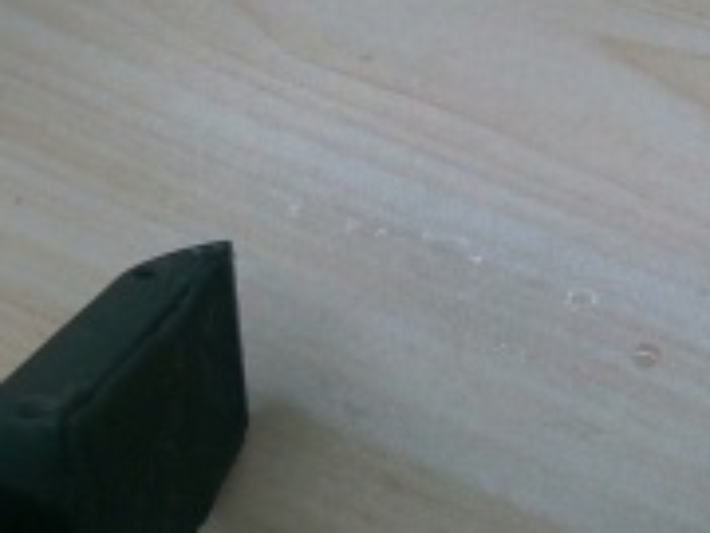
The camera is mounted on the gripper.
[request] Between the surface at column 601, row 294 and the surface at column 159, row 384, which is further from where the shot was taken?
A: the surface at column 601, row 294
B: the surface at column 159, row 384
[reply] A
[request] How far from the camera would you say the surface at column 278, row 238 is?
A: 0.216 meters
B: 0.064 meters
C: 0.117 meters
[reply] C
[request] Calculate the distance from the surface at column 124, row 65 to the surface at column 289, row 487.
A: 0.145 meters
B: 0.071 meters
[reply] B
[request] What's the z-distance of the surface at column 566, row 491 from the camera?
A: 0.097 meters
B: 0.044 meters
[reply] A
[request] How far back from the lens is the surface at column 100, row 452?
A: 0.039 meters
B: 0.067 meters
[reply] B
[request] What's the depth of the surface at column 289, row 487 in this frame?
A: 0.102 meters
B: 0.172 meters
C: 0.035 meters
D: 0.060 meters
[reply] A
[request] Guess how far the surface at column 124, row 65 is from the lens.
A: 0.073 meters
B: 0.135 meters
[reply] B
